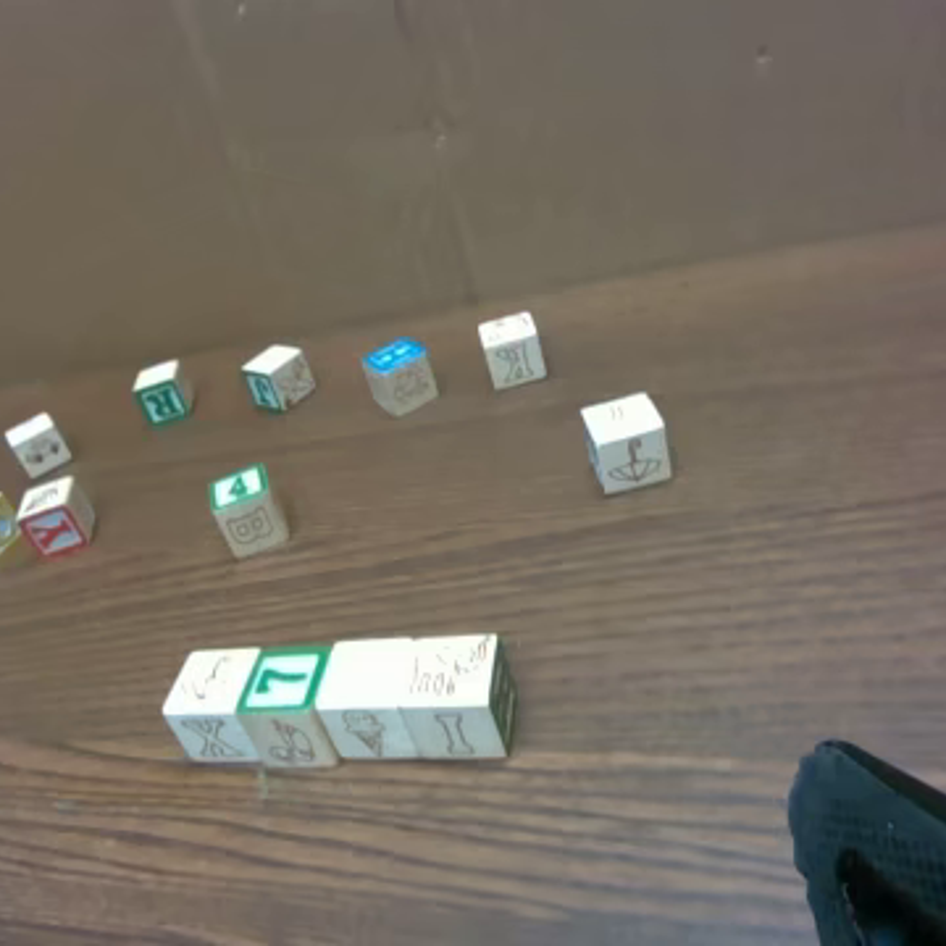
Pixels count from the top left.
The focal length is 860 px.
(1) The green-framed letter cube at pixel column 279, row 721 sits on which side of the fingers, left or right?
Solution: left
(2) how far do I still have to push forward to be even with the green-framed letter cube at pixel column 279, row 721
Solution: 15.3 centimeters
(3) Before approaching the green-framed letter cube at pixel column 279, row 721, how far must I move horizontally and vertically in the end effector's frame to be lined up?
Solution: left by 3.7 centimeters / down by 12.5 centimeters
